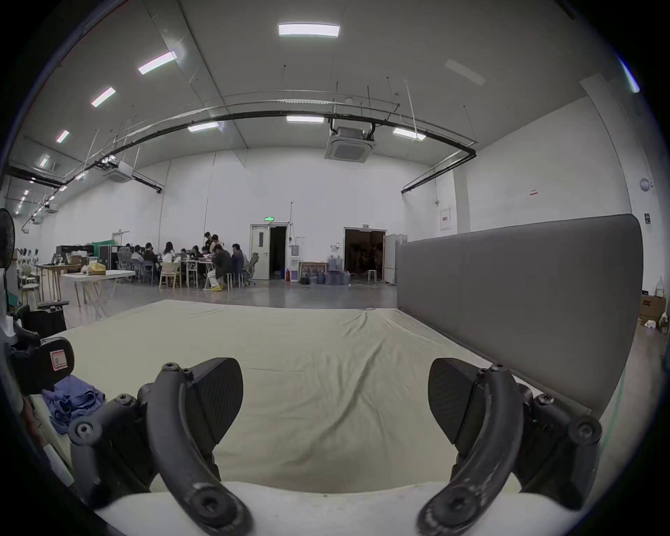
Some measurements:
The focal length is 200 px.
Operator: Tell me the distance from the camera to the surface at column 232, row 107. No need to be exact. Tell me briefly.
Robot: About 4.0 metres.
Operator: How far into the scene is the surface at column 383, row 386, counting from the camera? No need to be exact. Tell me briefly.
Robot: It's roughly 0.5 metres from the lens.
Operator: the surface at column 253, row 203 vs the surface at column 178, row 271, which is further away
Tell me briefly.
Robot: The more distant is the surface at column 253, row 203.
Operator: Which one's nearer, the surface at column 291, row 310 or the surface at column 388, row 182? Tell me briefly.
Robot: The nearer one is the surface at column 291, row 310.
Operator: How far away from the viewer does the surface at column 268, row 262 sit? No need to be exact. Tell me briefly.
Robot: Looks like 7.1 metres.
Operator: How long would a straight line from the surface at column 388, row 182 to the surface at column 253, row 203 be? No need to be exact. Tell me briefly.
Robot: My estimate is 5.5 metres.
